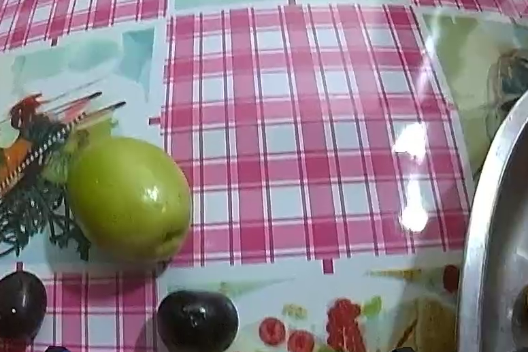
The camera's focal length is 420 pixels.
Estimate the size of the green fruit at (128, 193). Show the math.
Physical size ≈ 4.1 cm
Opposite edges: (126, 260), (131, 138)
Size in the image = √((131 - 126)² + (260 - 138)²) = 122 px
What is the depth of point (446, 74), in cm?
16.1
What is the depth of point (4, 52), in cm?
19.6
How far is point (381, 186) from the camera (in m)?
0.15
